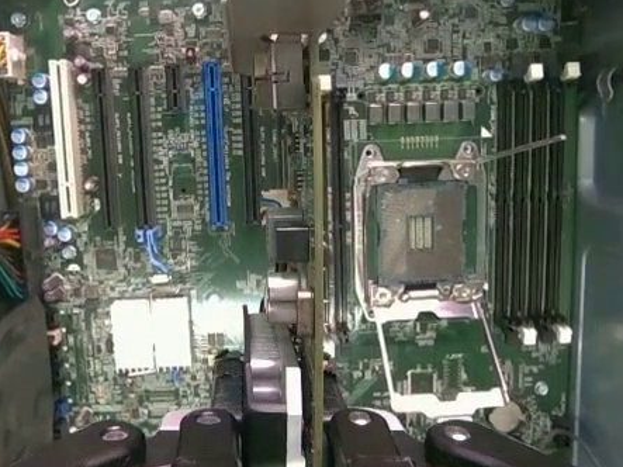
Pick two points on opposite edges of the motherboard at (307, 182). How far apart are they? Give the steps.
Physical size ≈ 31.8 cm
Opposite edges: (18, 176), (573, 188)
Apparent size = √((573 − 18)² + (188 − 176)²) = 555 px
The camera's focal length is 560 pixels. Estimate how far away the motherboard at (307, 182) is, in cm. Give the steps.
Depth = focal length × physical size / apparent size = 560 × 31.8 / 555 = 32.1 cm
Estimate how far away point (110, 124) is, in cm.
30.7
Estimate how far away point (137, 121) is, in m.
0.311
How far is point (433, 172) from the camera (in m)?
0.314
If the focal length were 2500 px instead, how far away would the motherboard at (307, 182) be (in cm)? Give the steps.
Depth = focal length × physical size / apparent size = 2500 × 31.8 / 555 = 143.2 cm
